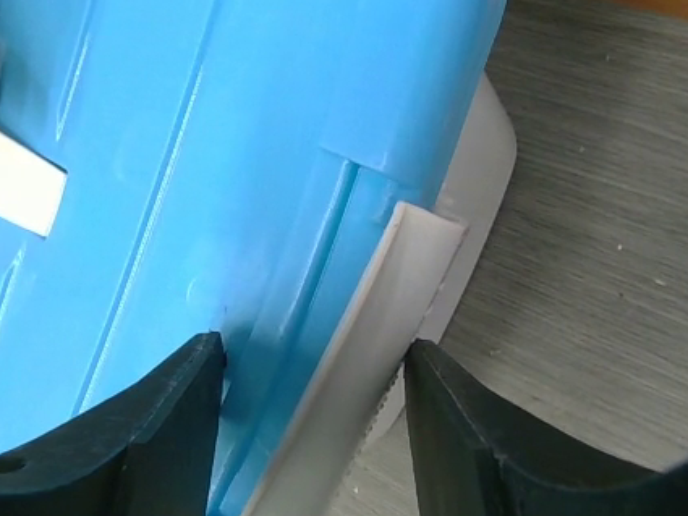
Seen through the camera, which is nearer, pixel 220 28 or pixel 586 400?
pixel 220 28

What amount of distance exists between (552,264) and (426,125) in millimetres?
184

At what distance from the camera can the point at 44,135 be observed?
179mm

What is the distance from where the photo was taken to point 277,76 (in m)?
0.146

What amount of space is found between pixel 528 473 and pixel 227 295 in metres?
0.095

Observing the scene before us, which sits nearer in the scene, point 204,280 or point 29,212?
point 204,280

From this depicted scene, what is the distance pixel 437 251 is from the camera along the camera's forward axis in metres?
0.127

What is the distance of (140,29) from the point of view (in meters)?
0.163

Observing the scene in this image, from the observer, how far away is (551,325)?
0.287 metres

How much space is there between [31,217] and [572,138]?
0.730 ft

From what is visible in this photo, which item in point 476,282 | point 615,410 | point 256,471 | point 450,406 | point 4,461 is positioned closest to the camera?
point 4,461

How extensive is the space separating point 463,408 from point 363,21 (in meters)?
0.076

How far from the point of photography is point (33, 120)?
0.593 feet

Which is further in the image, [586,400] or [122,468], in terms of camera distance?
[586,400]

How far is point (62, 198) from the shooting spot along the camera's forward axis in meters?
0.175

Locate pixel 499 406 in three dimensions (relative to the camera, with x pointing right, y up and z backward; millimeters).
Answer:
(24, -23, -98)

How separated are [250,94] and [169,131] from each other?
0.082ft

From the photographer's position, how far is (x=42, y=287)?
0.583 feet

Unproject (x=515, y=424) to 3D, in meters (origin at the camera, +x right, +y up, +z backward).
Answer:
(0.024, -0.024, -0.090)

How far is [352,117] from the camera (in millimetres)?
126

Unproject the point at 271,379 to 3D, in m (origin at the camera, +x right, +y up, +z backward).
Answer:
(-0.016, -0.026, -0.136)

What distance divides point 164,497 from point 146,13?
12.2 centimetres

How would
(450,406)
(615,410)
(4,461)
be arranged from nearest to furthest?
(4,461) < (450,406) < (615,410)
